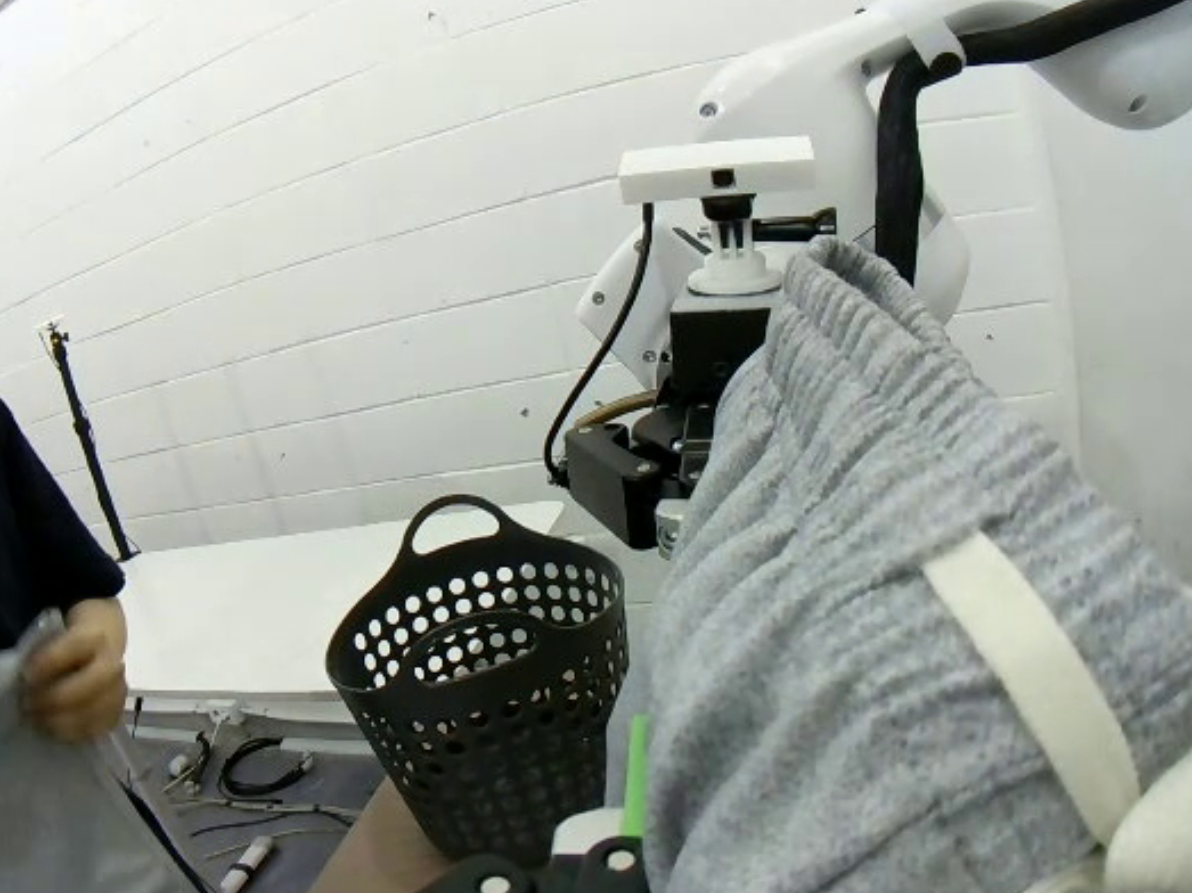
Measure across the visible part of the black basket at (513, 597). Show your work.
Physical span ≈ 25.7 cm
Edge pixels: (419, 824), (550, 538)
Span in the image = √((550 - 419)² + (824 - 538)²) = 315 px
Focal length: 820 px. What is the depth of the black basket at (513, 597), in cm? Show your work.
Depth = focal length × physical span / span in the image = 820 × 25.7 / 315 = 66.9 cm
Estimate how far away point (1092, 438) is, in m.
1.441
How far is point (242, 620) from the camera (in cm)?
118.5
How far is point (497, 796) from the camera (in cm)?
57.4
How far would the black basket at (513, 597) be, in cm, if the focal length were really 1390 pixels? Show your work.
Depth = focal length × physical span / span in the image = 1390 × 25.7 / 315 = 113.4 cm
